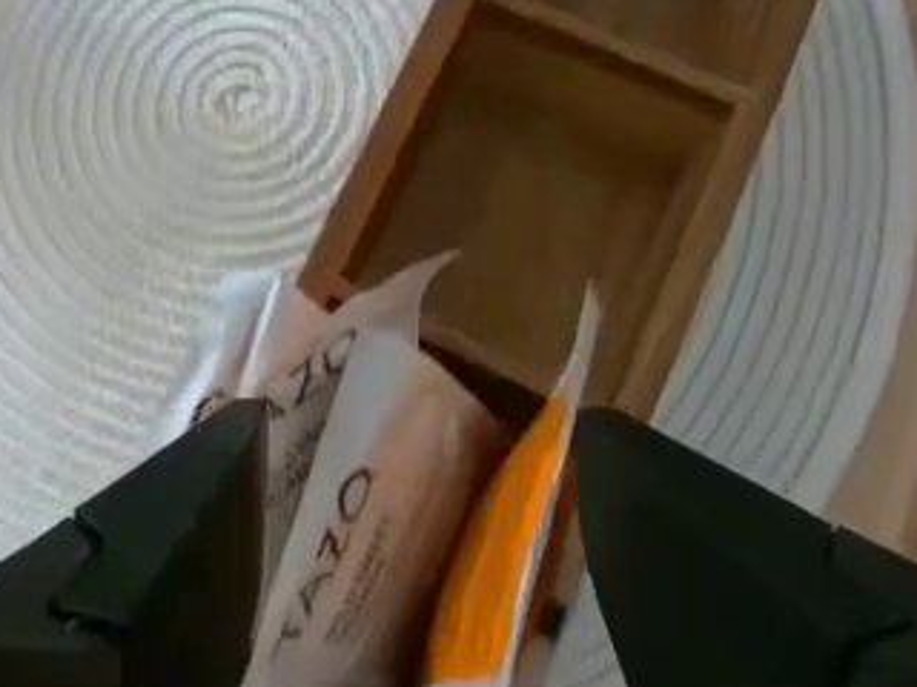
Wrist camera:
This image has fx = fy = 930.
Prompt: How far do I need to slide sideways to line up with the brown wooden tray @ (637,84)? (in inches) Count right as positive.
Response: 2.1

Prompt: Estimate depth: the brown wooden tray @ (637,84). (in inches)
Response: 8.4

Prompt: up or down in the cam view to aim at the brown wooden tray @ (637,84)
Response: up

